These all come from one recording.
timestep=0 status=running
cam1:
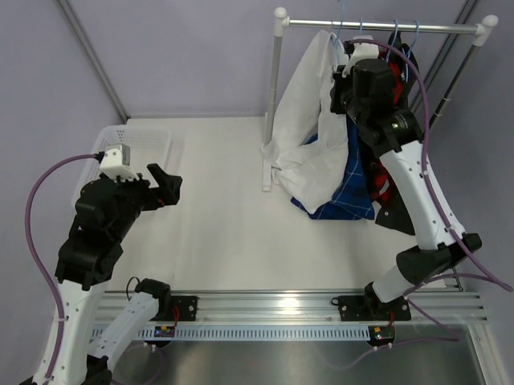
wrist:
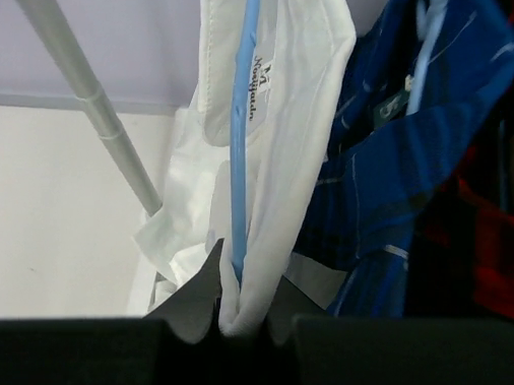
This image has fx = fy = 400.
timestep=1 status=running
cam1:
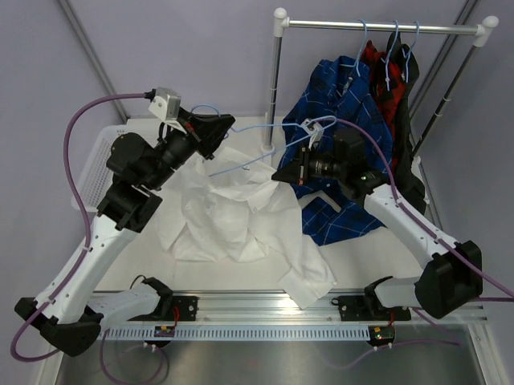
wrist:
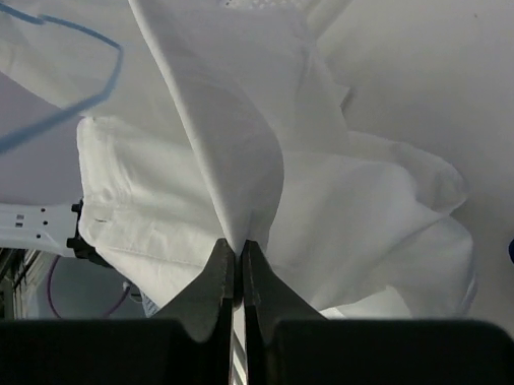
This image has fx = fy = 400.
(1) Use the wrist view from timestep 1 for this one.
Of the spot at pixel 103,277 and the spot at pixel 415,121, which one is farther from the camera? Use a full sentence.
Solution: Out of the spot at pixel 415,121 and the spot at pixel 103,277, the one further from the camera is the spot at pixel 103,277.
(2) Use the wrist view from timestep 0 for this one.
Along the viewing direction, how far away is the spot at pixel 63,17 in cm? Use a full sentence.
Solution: The photo places the spot at pixel 63,17 at a depth of 23.2 cm.
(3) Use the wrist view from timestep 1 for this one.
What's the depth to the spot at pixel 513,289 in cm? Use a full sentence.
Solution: The range from the camera to the spot at pixel 513,289 is 31.1 cm.
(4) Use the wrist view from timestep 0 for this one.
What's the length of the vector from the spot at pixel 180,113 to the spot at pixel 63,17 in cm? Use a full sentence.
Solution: Taking depth into account, the spot at pixel 180,113 and the spot at pixel 63,17 are 39.5 cm apart.
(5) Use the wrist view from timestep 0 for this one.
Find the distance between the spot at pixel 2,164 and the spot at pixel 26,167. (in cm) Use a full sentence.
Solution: The distance separating the spot at pixel 2,164 and the spot at pixel 26,167 is roughly 4.3 cm.
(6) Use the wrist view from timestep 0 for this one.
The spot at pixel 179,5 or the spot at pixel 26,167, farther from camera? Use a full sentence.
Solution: In terms of distance to the camera, between the spot at pixel 179,5 and the spot at pixel 26,167 the larger belongs to the spot at pixel 26,167.
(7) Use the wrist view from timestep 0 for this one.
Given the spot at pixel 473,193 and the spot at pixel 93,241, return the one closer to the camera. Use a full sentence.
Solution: Of the spot at pixel 473,193 and the spot at pixel 93,241, nearest the camera position is the spot at pixel 473,193.
